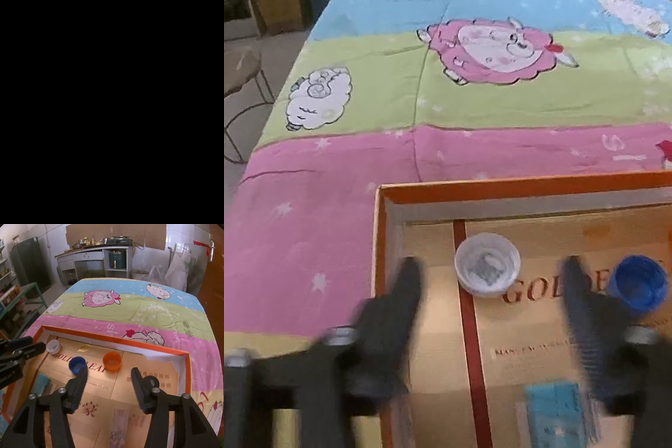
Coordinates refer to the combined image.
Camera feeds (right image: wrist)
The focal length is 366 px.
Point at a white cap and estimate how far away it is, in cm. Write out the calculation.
Location: (487, 266)
Edge pixels: (454, 264), (520, 264)
Size in the image = 520 − 454 = 66 px
Real size ≈ 3.1 cm
Depth = focal length × real size / size in the image = 366 × 3.1 / 66 = 17.2 cm
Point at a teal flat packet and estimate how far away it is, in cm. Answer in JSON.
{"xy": [560, 445], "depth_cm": 11.3}
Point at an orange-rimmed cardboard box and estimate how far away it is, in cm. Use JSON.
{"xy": [593, 181], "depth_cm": 18.0}
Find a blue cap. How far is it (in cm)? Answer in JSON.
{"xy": [640, 282], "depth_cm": 16.7}
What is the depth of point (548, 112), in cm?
25.5
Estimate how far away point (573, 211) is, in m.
0.20
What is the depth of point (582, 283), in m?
0.10
